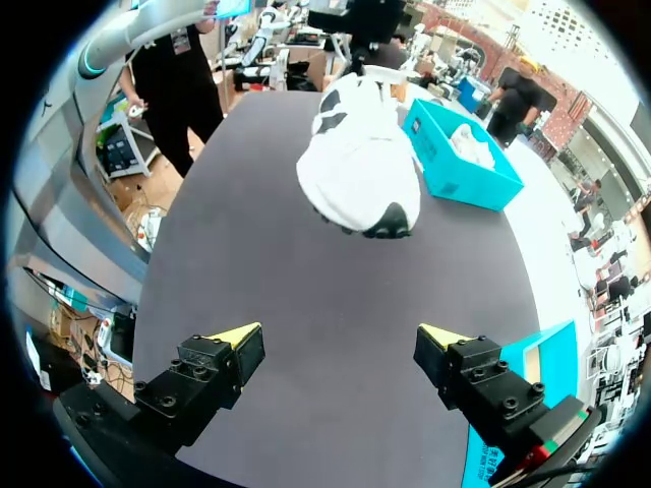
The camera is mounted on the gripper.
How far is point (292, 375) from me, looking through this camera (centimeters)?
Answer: 28.0 cm.
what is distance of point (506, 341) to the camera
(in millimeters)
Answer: 355 mm.
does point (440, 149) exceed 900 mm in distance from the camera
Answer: No.
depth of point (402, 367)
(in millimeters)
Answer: 310 mm.
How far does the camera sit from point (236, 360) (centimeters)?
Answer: 7.7 cm.
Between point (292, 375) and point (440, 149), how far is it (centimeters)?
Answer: 58.2 cm.
